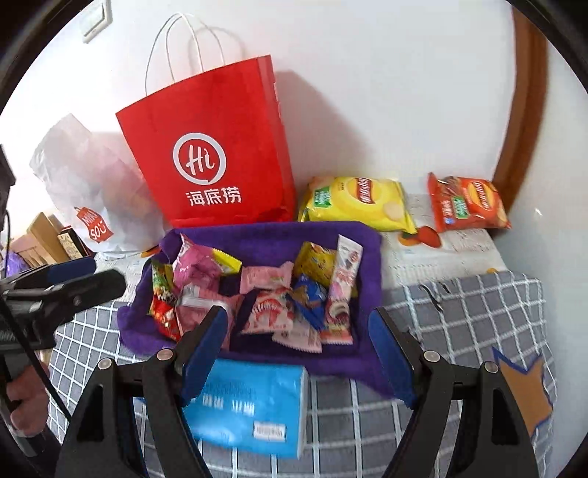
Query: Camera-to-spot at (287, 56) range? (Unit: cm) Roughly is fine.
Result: 25 cm
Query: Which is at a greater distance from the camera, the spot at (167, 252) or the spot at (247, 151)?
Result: the spot at (167, 252)
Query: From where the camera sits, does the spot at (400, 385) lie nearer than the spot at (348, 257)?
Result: yes
